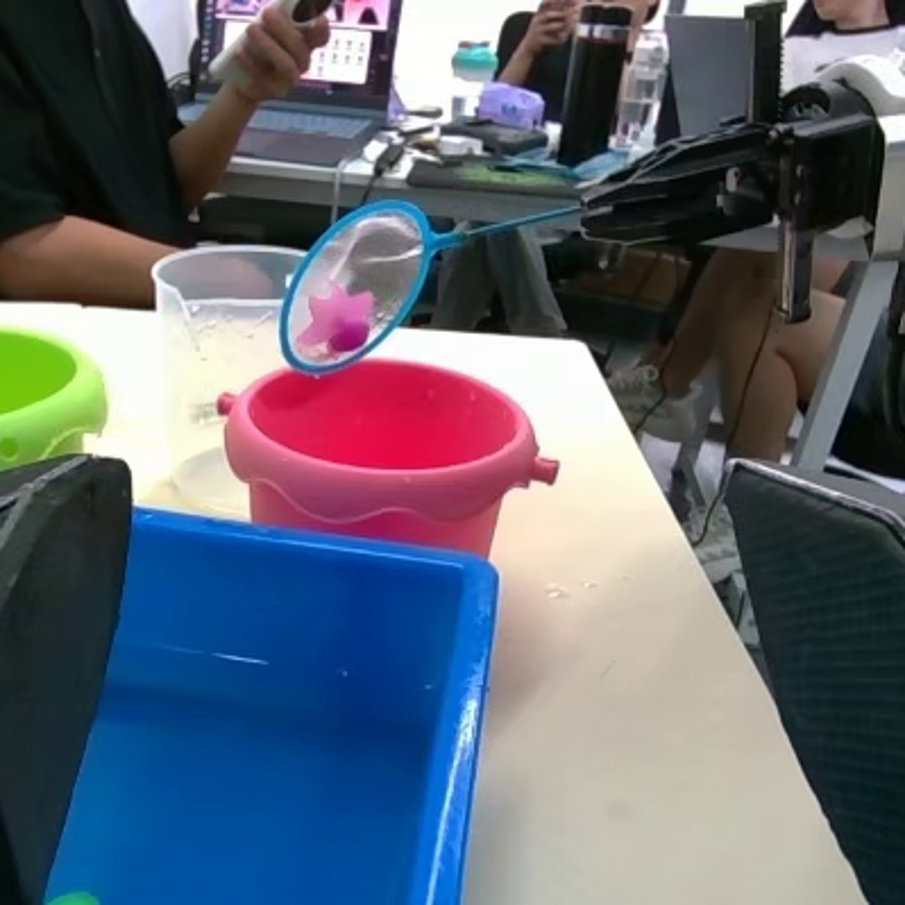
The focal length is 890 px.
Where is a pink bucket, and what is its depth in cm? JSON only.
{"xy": [388, 452], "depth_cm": 38.3}
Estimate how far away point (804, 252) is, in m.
0.342
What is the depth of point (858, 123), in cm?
31.2
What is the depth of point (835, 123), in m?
0.317
